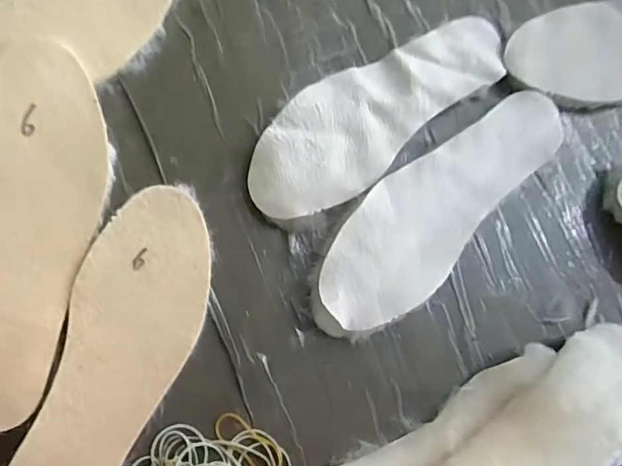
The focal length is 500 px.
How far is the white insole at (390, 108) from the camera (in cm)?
41.7
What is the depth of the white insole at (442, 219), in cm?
40.5
